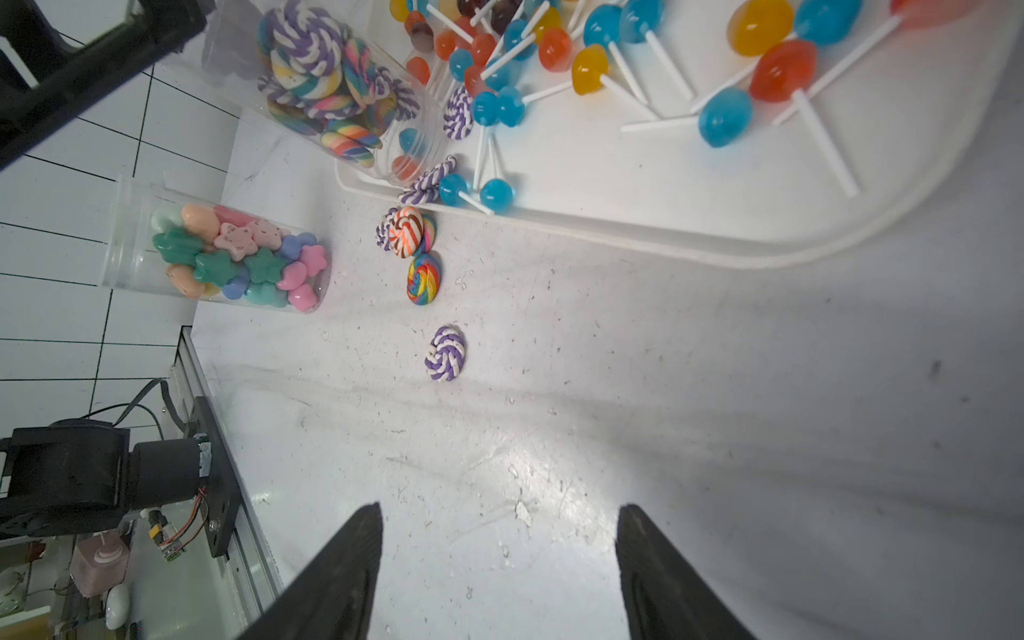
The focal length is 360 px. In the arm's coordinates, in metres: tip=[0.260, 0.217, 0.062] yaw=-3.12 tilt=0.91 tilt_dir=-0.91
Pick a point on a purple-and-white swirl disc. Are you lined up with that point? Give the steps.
Purple-and-white swirl disc: pixel (446, 356)
Going straight down, the gripper lands at: (581, 490)
Error right in the picture ~ -0.069 m
Error up in the picture ~ 0.051 m
Picture right, in the arm's axes = (cos(yaw), sin(yaw)) = (cos(-3.12), sin(-3.12)) = (-1.000, -0.022)
Picture up, in the arm's axes = (-sin(yaw), cos(yaw)) = (0.022, -1.000)
Move = error right * picture right + error up * picture up = -0.069 * (-1.000, -0.022) + 0.051 * (0.022, -1.000) = (0.070, -0.049) m
Target = tip + move = (0.260, 0.217) + (0.070, -0.049) = (0.330, 0.168) m
Length of the move = sqrt(0.070**2 + (-0.049)**2) = 0.085 m
Lined up (within 0.02 m)? 0.085 >= 0.02, so no
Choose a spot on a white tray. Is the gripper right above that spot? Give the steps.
White tray: pixel (748, 205)
Going straight down, the gripper lands at: (581, 490)
Error right in the picture ~ 0.062 m
Error up in the picture ~ 0.084 m
Picture right, in the arm's axes = (cos(yaw), sin(yaw)) = (cos(-3.12), sin(-3.12)) = (-1.000, -0.022)
Picture up, in the arm's axes = (-sin(yaw), cos(yaw)) = (0.022, -1.000)
Move = error right * picture right + error up * picture up = 0.062 * (-1.000, -0.022) + 0.084 * (0.022, -1.000) = (-0.060, -0.085) m
Target = tip + move = (0.260, 0.217) + (-0.060, -0.085) = (0.200, 0.132) m
Length of the move = sqrt((-0.060)**2 + (-0.085)**2) = 0.104 m
Lined up (within 0.02 m)? 0.104 >= 0.02, so no
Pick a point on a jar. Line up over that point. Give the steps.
Jar: pixel (190, 247)
Going straight down, the gripper lands at: (581, 490)
Error right in the picture ~ -0.218 m
Error up in the picture ~ 0.118 m
Picture right, in the arm's axes = (cos(yaw), sin(yaw)) = (cos(-3.12), sin(-3.12)) = (-1.000, -0.022)
Picture up, in the arm's axes = (-sin(yaw), cos(yaw)) = (0.022, -1.000)
Move = error right * picture right + error up * picture up = -0.218 * (-1.000, -0.022) + 0.118 * (0.022, -1.000) = (0.221, -0.113) m
Target = tip + move = (0.260, 0.217) + (0.221, -0.113) = (0.481, 0.104) m
Length of the move = sqrt(0.221**2 + (-0.113)**2) = 0.248 m
Lined up before moving (within 0.02 m)? 0.248 >= 0.02, so no
